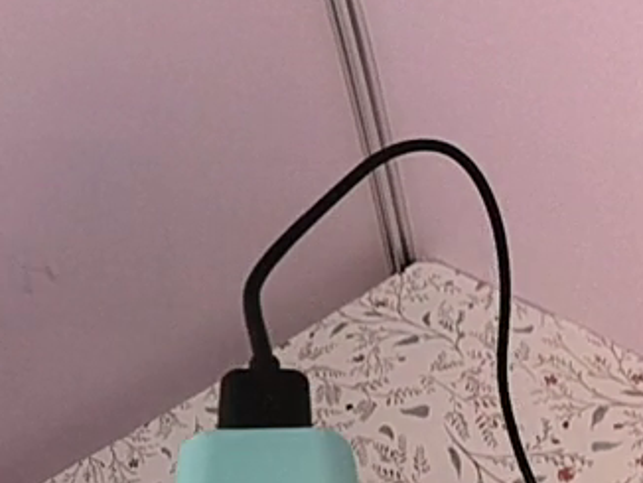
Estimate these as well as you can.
in the picture how much farther away the spot at <95, 119> is than the spot at <292, 420>
Options: 1755 millimetres | 1008 millimetres | 3053 millimetres | 580 millimetres
Answer:
580 millimetres
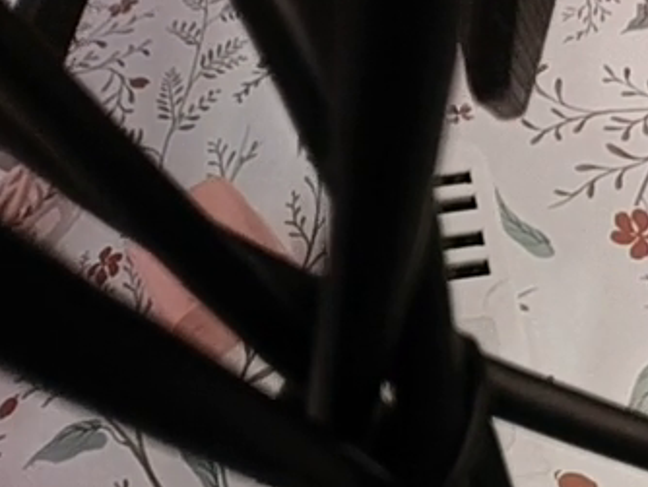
in the picture how much farther away the spot at <8, 408> is than the spot at <239, 482>
Options: 136 millimetres | 65 millimetres | 31 millimetres | 15 millimetres
Answer:
31 millimetres
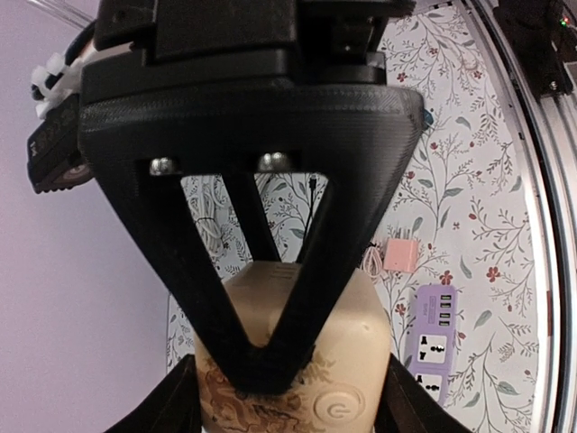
in the picture how much farther away the spot at <482, 262> is than the spot at <200, 327>
Options: 262 millimetres | 64 millimetres | 164 millimetres | 102 millimetres
Answer:
262 millimetres
